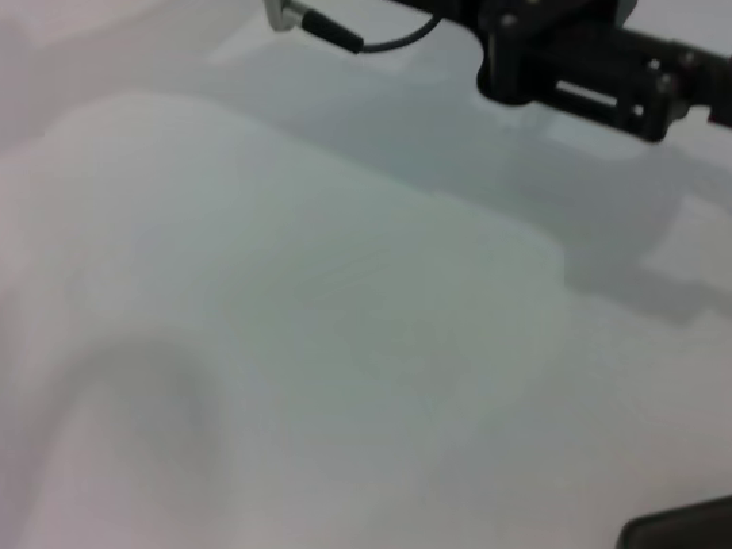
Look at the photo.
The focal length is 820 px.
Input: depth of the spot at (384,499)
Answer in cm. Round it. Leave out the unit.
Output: 31
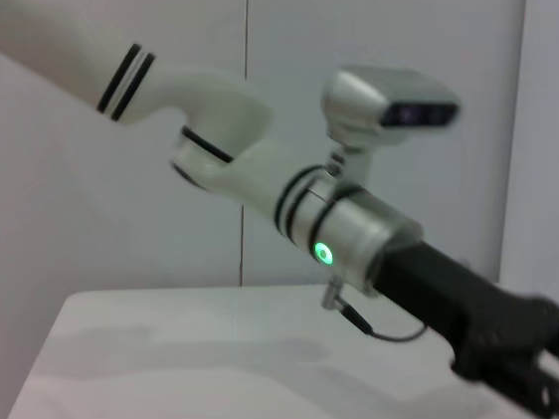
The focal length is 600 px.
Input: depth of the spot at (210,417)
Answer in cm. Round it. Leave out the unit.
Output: 47
